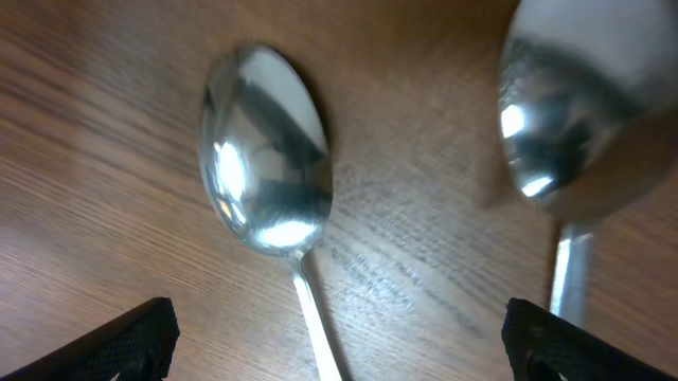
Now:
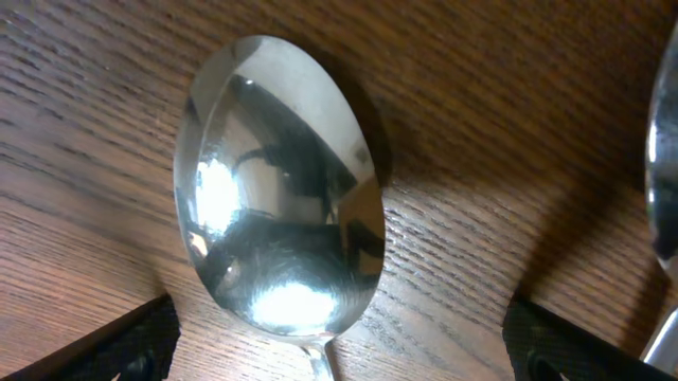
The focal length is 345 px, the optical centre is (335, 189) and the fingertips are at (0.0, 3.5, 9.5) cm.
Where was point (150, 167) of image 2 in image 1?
[185, 137]
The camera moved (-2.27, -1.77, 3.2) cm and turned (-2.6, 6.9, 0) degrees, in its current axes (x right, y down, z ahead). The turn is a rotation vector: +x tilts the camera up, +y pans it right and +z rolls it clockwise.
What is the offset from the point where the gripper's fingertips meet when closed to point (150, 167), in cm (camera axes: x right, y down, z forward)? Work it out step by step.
In image 1: (185, 137)
Lens distortion: small
With the camera's turn undone = (185, 137) rotated by (2.6, -6.9, 0) degrees = (131, 117)
Shift in y = 117 - 167 = -50 px
Pixels from centre = 117 - 189 = -72 px
Depth = (focal length * move down - pixels from centre * move ahead) / shift = (345 * (-1.77) - (-72) * 3.2) / (-50) = (-610.65 - (-230.4)) / (-50) = -380.25 / (-50) = 7.6 cm
Right of the camera = (x - centre x) * depth / focal length = (150 - 335) * 7.6 / 345 = -4.1 cm
Down from the camera = (y - centre y) * depth / focal length = (167 - 189) * 7.6 / 345 = -0.5 cm
From the fingertips = (right, down, depth) - fingertips = (-4.1, -0.5, 7.6) - (0.0, 3.5, 9.5) = (-4.1, -4.0, -1.9) cm
Between the fingers? no
